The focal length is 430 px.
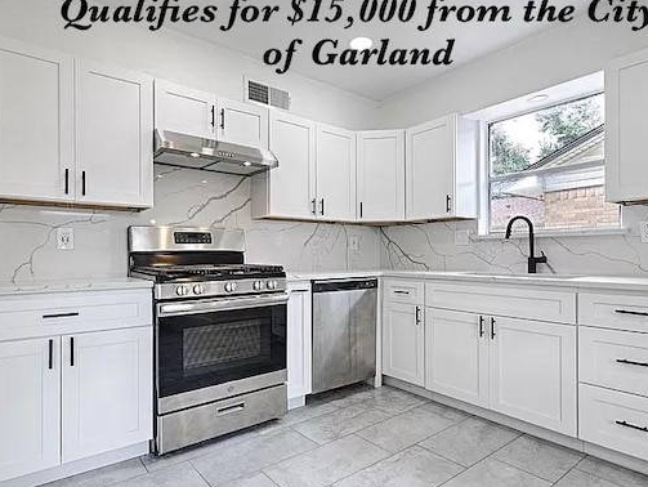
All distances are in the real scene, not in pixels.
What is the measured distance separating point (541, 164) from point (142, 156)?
277cm

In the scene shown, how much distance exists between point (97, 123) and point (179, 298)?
1079mm

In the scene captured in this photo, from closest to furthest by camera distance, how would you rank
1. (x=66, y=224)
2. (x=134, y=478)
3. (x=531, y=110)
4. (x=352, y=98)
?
1. (x=134, y=478)
2. (x=66, y=224)
3. (x=531, y=110)
4. (x=352, y=98)

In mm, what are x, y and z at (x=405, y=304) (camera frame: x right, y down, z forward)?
(619, 469, 3197)

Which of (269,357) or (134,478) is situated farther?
(269,357)

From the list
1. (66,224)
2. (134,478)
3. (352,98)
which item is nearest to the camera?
(134,478)

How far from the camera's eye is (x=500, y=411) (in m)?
2.55

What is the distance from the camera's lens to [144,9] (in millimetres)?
2740

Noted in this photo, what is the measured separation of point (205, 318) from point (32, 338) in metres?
0.79

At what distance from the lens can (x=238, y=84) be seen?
333 cm

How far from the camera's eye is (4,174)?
2160 millimetres

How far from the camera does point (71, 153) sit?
2342mm

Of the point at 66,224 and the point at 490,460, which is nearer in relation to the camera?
the point at 490,460

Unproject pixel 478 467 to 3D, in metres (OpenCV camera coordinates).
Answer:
(0.78, 1.13, 2.08)

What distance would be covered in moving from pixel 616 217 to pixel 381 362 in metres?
1.92

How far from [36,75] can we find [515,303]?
2888mm

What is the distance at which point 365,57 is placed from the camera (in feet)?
11.2

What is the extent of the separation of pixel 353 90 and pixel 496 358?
8.79 feet

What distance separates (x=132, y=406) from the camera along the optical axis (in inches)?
85.7

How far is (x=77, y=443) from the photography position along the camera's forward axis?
6.61 feet

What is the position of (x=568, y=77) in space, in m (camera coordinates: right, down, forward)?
(1.61, -1.08, 2.82)

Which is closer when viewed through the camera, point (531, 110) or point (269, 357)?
point (269, 357)

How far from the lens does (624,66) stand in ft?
7.71
